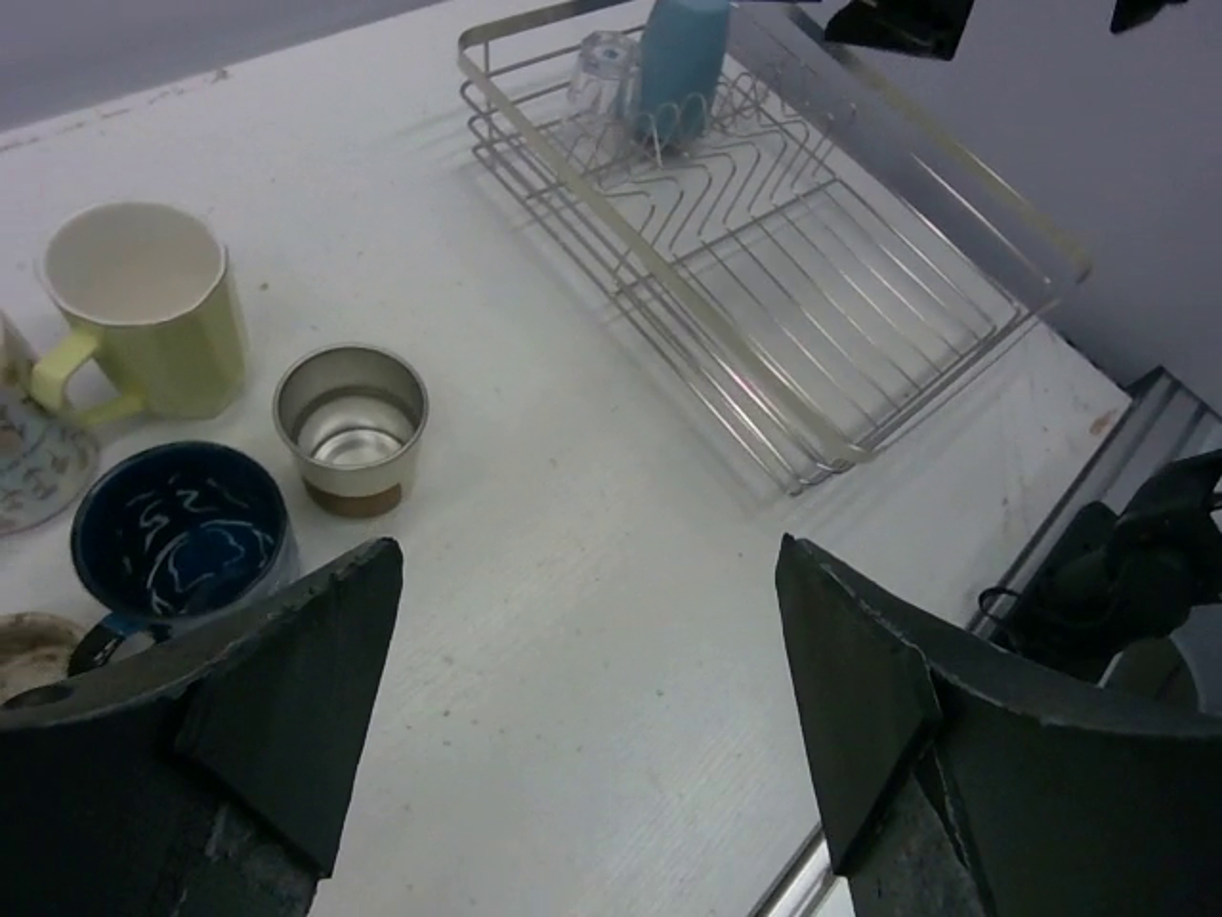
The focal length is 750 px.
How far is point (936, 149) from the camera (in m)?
0.71
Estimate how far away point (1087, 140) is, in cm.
62.0
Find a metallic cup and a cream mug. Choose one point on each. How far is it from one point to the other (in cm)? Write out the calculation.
Metallic cup: at (350, 409), depth ≈ 45.0 cm
Cream mug: at (134, 272), depth ≈ 37.8 cm
Difference across the image ≈ 10.8 cm
Depth difference = 45.0 - 37.8 = 7.2 cm
Distance = √(difference across the image² + depth difference²) = √(10.8² + 7.2²) = 13.0 cm
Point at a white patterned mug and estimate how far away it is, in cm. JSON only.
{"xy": [48, 457], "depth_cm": 37.2}
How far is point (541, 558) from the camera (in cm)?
46.2
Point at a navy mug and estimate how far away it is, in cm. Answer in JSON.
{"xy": [180, 533], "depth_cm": 39.0}
